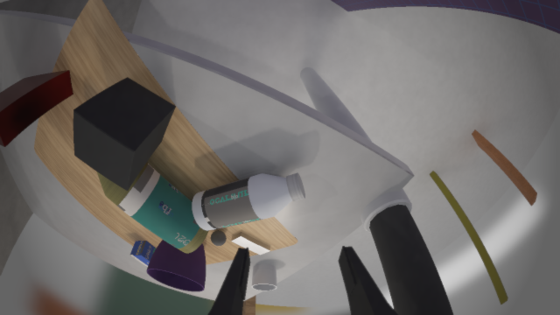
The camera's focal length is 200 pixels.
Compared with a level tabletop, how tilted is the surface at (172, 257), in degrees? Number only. 85
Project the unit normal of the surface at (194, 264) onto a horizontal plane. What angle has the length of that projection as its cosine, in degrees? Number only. 6
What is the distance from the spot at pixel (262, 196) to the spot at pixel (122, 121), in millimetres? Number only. 151
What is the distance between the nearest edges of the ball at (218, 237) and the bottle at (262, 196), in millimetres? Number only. 54
